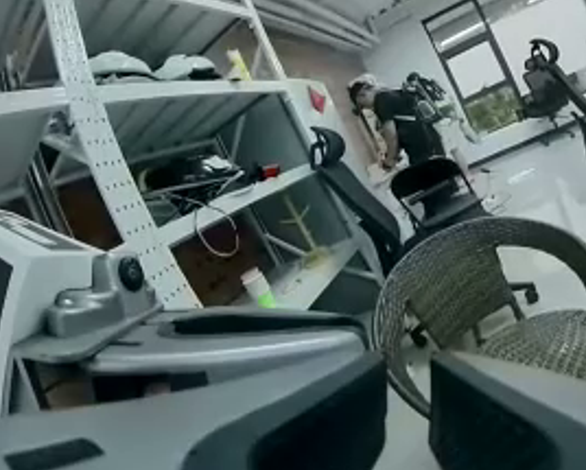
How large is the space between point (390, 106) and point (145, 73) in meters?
1.685

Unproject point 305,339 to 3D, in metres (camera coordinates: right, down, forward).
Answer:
(0.004, 0.041, 0.131)

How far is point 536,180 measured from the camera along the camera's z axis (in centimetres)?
252.5

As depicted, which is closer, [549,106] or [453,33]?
[549,106]

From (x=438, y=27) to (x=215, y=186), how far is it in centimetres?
476.1

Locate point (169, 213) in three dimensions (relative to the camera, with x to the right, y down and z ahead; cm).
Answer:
(-42.3, -6.8, 116.5)

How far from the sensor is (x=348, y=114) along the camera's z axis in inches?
145.98

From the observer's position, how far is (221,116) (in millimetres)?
1630

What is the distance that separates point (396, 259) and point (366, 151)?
270.2 centimetres

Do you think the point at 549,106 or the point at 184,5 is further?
the point at 549,106

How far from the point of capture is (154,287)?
0.827 meters

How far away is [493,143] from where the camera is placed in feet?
13.754

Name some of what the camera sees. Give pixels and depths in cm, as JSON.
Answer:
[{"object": "wicker chair", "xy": [512, 307], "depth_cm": 73.7}]

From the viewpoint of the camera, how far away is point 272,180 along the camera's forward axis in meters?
1.272

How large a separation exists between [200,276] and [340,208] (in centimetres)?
76.4

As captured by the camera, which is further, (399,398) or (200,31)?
(200,31)

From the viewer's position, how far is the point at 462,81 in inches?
165.10

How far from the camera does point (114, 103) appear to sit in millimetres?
901
